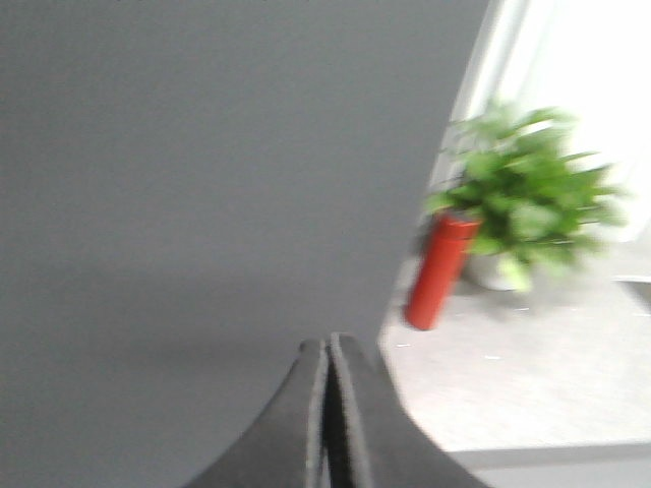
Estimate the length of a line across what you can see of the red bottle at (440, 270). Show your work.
Actual size ≈ 6.4 cm
Edge pixels: (422, 263), (457, 277)
Size in the image = √((457 - 422)² + (277 - 263)²) = 38 px
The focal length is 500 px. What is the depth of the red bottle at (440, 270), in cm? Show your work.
Distance from the camera = focal length × actual size / size in the image = 500 × 6.4 / 38 = 84.2 cm
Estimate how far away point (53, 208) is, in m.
0.41
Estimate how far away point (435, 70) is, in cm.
40.7
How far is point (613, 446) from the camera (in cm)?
76.7
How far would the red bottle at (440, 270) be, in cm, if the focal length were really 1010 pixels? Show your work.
Distance from the camera = focal length × actual size / size in the image = 1010 × 6.4 / 38 = 170.1 cm
